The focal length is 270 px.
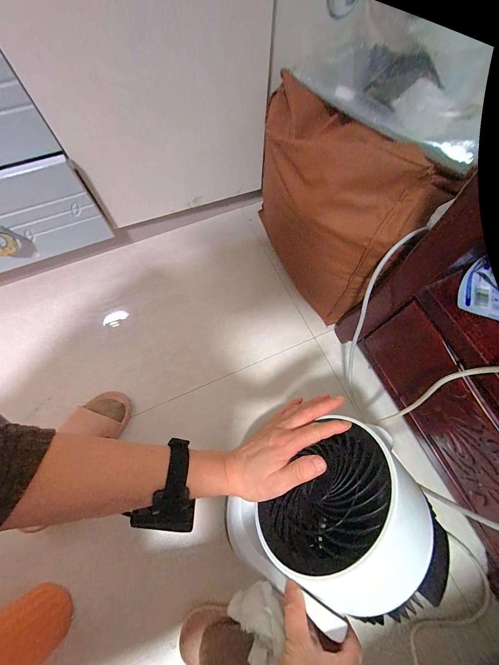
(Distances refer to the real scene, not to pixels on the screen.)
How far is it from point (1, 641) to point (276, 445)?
0.502m

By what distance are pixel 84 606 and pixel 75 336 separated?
0.548 meters

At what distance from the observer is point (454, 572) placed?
51.8cm

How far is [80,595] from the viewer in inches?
19.37

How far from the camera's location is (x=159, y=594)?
0.495 meters

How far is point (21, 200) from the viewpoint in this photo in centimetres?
51.7

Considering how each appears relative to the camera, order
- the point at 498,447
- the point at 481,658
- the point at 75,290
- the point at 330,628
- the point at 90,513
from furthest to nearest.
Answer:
the point at 75,290 > the point at 481,658 > the point at 498,447 > the point at 330,628 > the point at 90,513

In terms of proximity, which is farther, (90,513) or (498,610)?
(498,610)

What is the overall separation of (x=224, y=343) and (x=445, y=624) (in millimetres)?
692

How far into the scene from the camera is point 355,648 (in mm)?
284

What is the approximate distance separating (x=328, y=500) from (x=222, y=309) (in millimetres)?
508

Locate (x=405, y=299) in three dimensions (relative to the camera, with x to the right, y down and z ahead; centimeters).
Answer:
(25.1, -5.3, 42.8)

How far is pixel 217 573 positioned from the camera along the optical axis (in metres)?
0.503

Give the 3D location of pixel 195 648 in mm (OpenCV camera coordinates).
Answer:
(-90, 528, 443)

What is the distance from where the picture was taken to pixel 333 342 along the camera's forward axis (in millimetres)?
682

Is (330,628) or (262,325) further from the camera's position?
(262,325)

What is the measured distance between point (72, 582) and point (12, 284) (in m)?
0.716

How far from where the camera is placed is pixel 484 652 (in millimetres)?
442

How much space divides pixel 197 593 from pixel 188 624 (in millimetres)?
40

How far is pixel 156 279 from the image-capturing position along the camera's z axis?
74.3 cm

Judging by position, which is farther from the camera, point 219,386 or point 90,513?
point 219,386

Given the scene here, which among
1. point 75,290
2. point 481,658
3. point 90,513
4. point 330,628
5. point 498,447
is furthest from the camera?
point 75,290

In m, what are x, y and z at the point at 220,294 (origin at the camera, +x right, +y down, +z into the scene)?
(-0.081, -0.107, 0.745)
